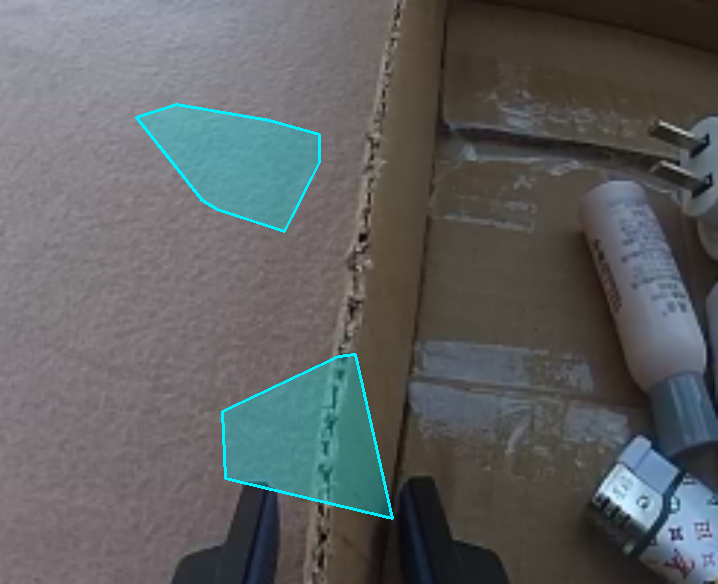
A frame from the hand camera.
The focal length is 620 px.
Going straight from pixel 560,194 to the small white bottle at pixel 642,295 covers 48 mm.
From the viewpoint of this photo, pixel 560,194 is 174 mm away.
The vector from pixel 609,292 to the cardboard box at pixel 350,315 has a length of 88 mm.
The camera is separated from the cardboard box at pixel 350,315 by 87 mm.
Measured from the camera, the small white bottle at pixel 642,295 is 136 mm away.
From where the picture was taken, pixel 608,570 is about 119 mm away.
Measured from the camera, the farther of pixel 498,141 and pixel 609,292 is pixel 498,141.
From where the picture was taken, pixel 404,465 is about 132 mm away.
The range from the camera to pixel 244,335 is 154 mm.
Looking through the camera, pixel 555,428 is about 137 mm away.
